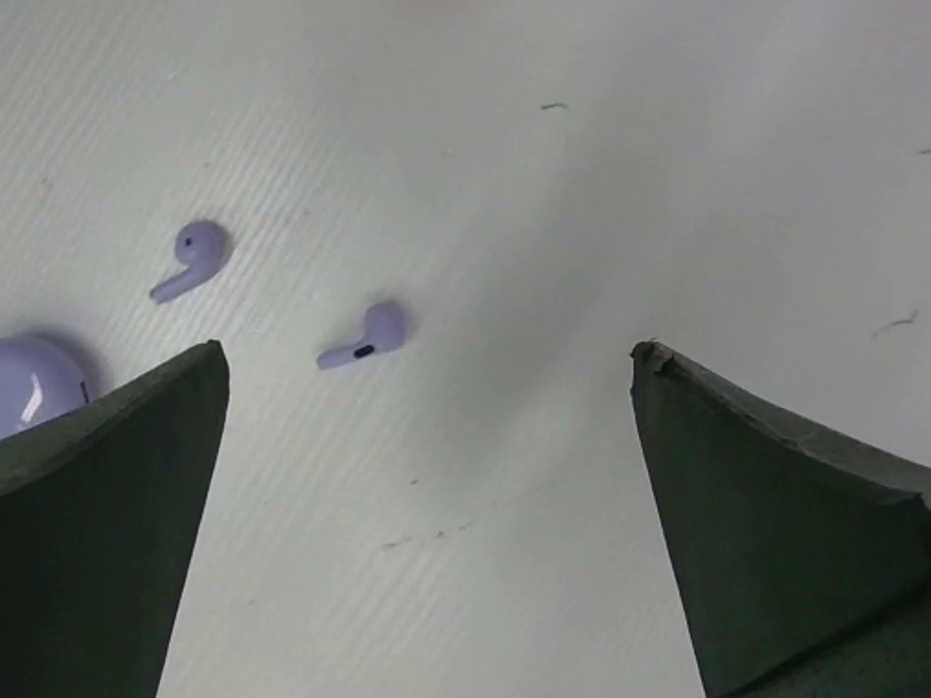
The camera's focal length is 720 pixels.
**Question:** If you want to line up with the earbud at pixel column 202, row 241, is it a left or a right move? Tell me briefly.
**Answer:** Left, no doubt.

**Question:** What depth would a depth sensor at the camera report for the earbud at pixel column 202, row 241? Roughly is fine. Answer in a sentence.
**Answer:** Its depth is about 236 mm.

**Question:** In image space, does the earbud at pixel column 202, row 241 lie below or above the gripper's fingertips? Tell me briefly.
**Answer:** The earbud at pixel column 202, row 241 appears above the gripper's fingertips in the photo.

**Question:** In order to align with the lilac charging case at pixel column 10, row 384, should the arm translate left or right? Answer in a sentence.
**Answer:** I'd say left.

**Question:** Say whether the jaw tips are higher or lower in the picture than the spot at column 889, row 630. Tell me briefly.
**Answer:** In the picture, the jaw tips appear higher than the spot at column 889, row 630.

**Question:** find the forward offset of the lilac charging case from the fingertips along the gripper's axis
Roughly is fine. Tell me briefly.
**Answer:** About 40 mm.

